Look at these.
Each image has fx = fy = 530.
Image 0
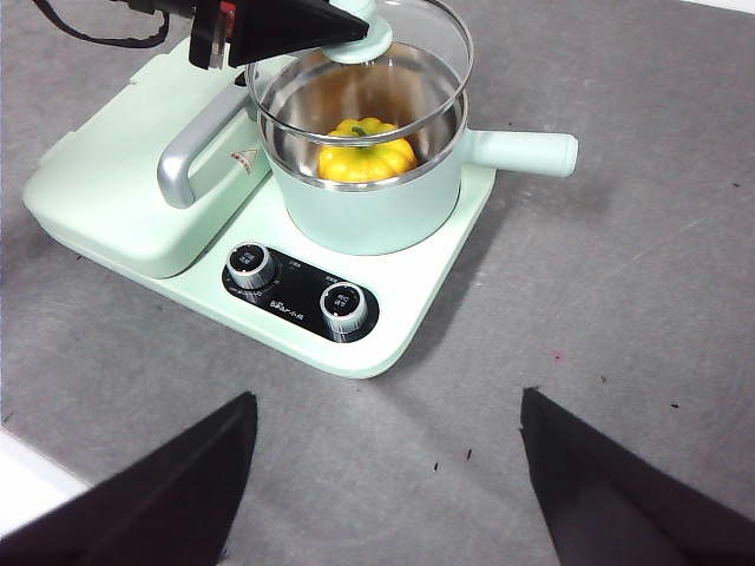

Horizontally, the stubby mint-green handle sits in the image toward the right.
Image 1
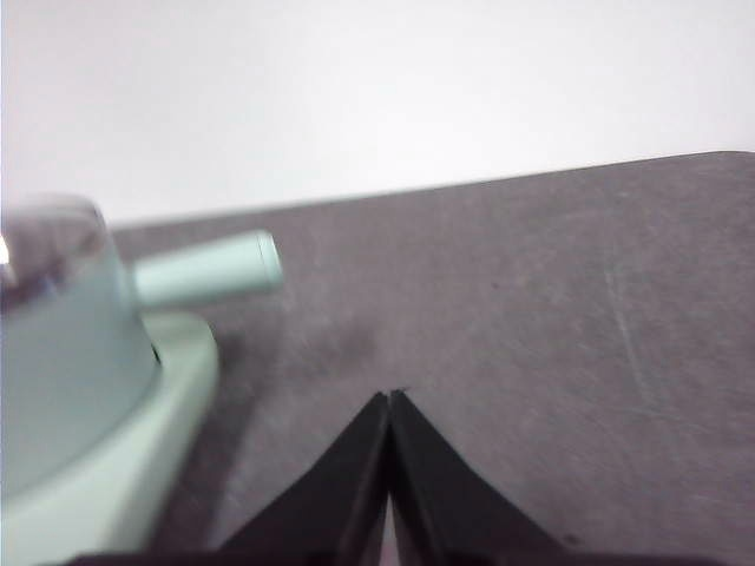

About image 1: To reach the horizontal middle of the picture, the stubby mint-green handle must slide right.
